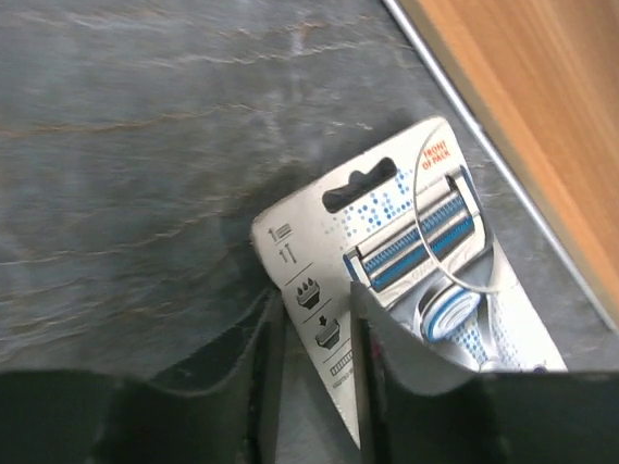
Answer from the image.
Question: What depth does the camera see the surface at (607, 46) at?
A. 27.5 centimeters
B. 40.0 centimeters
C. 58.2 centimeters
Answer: A. 27.5 centimeters

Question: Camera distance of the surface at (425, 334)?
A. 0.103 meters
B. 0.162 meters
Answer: B. 0.162 meters

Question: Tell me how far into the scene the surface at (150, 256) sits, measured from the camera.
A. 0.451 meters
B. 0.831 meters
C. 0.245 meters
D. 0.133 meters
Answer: D. 0.133 meters

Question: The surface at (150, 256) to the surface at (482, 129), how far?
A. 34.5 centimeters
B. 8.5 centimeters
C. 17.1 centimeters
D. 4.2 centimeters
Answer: C. 17.1 centimeters

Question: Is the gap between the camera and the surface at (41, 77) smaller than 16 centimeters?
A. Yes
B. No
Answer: A. Yes

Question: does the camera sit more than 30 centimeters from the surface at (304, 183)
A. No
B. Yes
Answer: A. No

